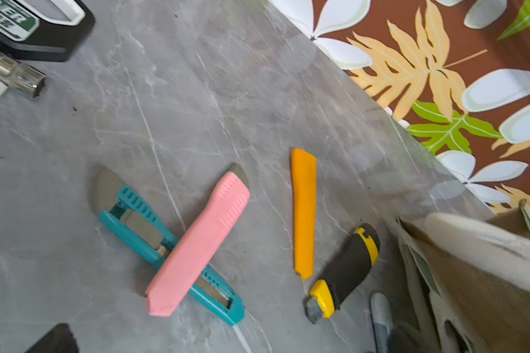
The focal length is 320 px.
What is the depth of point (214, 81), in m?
0.368
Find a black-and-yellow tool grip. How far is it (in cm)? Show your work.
Location: (349, 268)
Edges: (333, 260), (360, 282)
Size in the image = √((360 − 333)² + (282 − 260)²) = 35 px
Physical size ≈ 4.0 cm
Distance = focal length × physical size ÷ size in the image = 320 × 4.0 ÷ 35 = 36.6 cm
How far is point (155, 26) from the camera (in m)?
0.347
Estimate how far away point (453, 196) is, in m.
0.642
